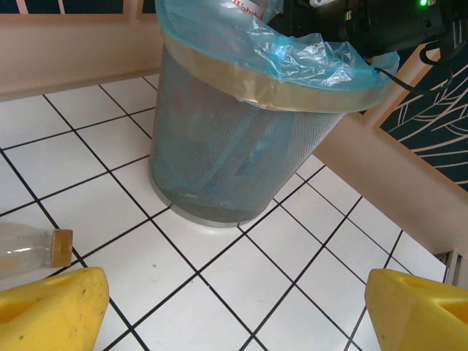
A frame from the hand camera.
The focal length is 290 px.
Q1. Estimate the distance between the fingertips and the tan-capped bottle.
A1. roughly 29.0 cm

